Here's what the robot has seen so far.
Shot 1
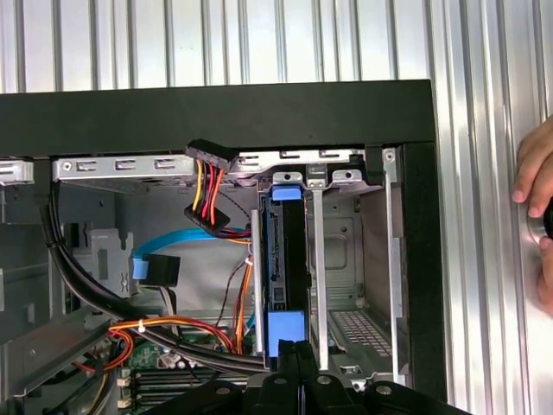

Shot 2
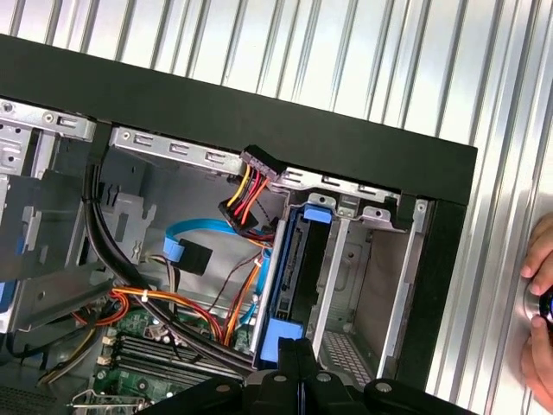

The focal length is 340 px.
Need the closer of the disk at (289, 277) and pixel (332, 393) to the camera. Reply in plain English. Pixel (332, 393) is nearer.
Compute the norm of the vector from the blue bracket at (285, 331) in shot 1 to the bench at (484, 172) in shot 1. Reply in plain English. It's about 29.7 centimeters.
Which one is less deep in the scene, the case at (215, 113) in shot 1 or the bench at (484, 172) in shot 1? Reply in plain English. I'd say the case.
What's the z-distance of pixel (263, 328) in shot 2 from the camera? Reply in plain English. 22.0 centimeters.
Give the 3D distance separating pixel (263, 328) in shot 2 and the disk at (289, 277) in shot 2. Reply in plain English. Somewhere around 3.7 centimeters.
